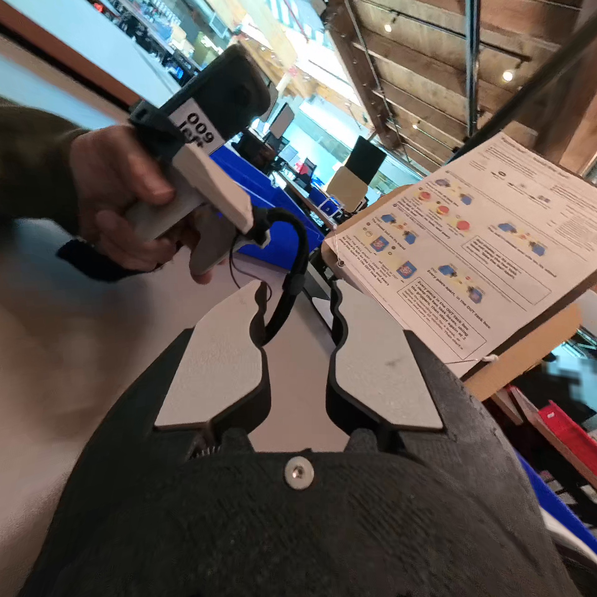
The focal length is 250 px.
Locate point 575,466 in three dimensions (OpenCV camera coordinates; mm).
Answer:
(1218, 741, 1102)

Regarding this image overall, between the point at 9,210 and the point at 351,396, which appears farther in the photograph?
the point at 9,210

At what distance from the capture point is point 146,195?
0.428ft

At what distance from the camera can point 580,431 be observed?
116.9 cm

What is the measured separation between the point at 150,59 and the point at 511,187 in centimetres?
170.5

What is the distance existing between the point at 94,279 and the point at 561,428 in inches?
74.58

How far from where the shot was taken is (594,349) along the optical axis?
4918 millimetres

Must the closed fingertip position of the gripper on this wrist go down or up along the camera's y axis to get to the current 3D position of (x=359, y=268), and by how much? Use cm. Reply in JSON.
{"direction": "up", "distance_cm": 4.0}

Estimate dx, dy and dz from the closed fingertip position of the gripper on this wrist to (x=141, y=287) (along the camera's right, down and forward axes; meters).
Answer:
(-0.148, -0.003, 0.090)

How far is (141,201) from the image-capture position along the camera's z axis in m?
0.170

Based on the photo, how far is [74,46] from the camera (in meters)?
0.476

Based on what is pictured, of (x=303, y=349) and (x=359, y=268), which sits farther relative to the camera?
(x=359, y=268)

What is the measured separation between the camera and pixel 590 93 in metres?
2.116

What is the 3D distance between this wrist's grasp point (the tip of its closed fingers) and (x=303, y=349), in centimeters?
22.4

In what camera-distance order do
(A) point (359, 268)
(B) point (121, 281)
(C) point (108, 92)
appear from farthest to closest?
(C) point (108, 92) → (A) point (359, 268) → (B) point (121, 281)

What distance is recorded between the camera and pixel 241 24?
186.63 inches

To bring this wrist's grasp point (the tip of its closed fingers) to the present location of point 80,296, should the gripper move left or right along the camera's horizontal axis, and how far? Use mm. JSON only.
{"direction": "left", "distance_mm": 163}

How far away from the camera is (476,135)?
2.347ft

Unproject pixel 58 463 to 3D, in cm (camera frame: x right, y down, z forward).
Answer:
(-11.6, 8.0, 12.1)

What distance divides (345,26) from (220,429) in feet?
22.693

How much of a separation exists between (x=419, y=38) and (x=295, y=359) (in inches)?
234.18

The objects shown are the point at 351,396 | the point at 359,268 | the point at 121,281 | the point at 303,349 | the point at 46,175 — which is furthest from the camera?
the point at 359,268

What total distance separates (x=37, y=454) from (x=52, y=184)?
16.5 centimetres

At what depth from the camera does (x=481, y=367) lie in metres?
0.334

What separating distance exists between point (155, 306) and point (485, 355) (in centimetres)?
40.4

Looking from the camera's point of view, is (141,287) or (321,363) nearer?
(141,287)

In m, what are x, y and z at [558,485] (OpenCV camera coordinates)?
(2.320, 1.671, 2.234)
